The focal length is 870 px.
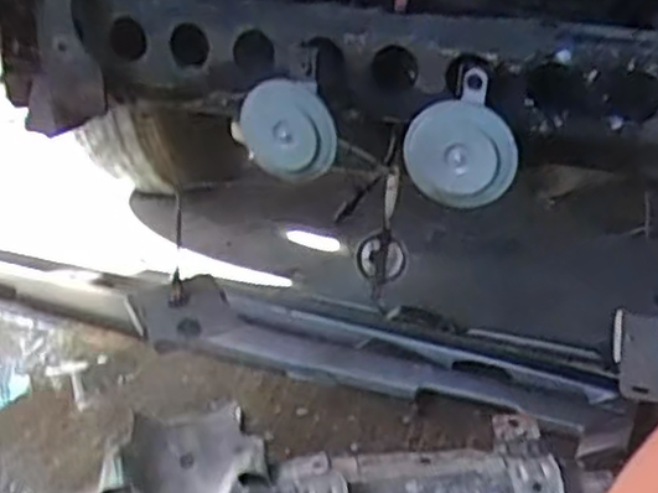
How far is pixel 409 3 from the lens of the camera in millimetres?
936

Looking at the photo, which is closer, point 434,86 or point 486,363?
point 434,86

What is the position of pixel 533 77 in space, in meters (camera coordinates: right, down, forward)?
(0.204, -0.169, 0.864)

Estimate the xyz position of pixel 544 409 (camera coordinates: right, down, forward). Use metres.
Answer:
(0.311, 0.235, 1.249)

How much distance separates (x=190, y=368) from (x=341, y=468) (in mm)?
574

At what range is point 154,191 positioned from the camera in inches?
81.13

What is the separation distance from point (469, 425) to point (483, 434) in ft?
0.079

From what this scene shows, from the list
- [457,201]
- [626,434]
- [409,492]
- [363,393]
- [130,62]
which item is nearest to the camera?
[409,492]

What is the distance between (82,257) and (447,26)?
1.647 m

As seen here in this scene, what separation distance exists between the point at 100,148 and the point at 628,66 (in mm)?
1340

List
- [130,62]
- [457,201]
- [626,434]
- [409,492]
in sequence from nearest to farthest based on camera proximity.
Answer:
[409,492]
[457,201]
[130,62]
[626,434]

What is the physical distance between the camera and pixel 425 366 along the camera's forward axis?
1301 millimetres

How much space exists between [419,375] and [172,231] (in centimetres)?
74.0

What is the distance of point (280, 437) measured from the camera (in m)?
1.197

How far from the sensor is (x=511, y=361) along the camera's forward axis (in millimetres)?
1365

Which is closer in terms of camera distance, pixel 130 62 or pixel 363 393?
pixel 130 62

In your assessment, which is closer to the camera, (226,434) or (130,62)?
(226,434)

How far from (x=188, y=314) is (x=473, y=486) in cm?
44.9

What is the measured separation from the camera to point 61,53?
0.988 meters

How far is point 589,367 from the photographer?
1.347m

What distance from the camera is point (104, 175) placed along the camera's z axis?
2.021 m

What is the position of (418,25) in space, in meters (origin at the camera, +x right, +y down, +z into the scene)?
(0.093, -0.232, 0.910)

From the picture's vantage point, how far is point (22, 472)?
1110 millimetres
